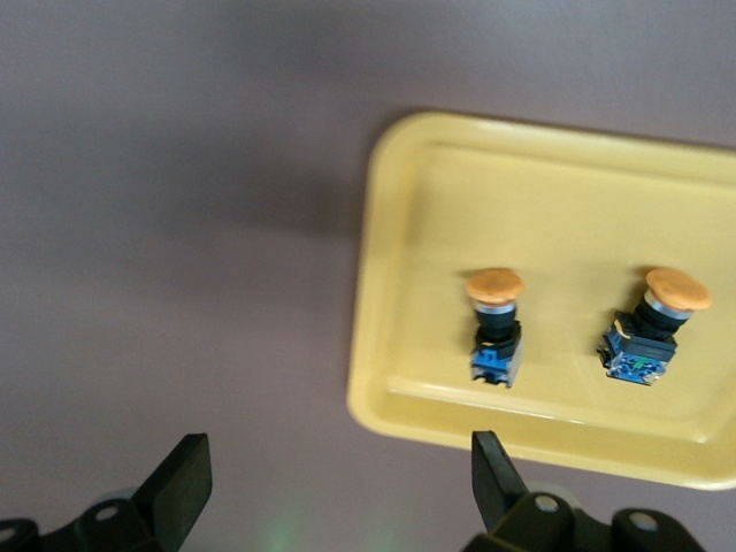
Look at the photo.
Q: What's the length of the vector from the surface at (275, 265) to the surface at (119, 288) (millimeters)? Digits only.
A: 144
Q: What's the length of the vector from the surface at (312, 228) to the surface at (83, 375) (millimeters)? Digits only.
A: 299
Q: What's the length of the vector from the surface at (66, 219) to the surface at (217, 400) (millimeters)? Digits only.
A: 206
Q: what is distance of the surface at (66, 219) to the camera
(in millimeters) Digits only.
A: 345
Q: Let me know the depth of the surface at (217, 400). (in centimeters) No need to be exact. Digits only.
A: 43
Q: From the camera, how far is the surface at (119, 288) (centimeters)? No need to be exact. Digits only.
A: 37
